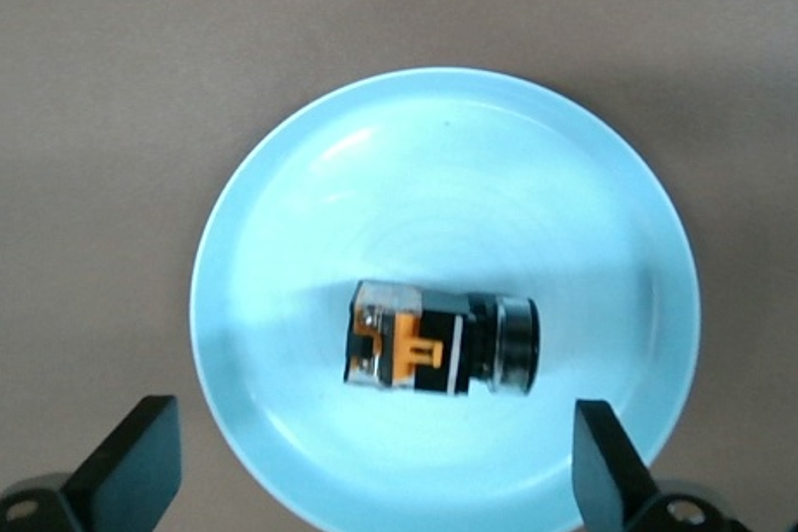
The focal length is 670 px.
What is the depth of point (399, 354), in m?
0.227
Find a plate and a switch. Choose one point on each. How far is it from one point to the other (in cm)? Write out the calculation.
Plate: at (432, 168), depth ≈ 25.0 cm
Switch: at (439, 342), depth ≈ 22.7 cm
Difference across the image ≈ 6.0 cm
Depth difference = 25.0 − 22.7 = 2.3 cm
Straight-line distance = √(difference across the image² + depth difference²) = √(6.0² + 2.3²) = 6.4 cm
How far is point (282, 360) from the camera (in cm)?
26.2
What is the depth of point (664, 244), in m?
0.242
